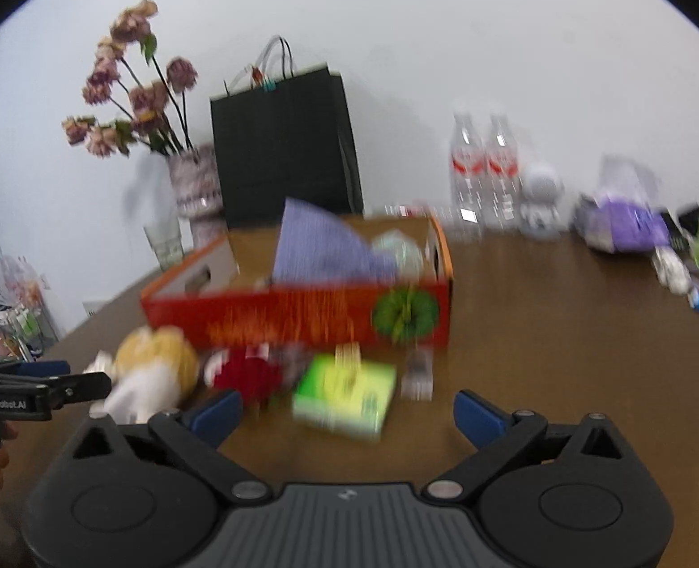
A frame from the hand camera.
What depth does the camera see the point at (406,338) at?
289mm
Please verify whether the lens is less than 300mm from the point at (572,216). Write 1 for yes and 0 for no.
0
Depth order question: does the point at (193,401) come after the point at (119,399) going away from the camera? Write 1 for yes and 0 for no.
1
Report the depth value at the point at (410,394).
247mm
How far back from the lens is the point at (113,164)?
775mm
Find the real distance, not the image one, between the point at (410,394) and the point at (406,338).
57mm
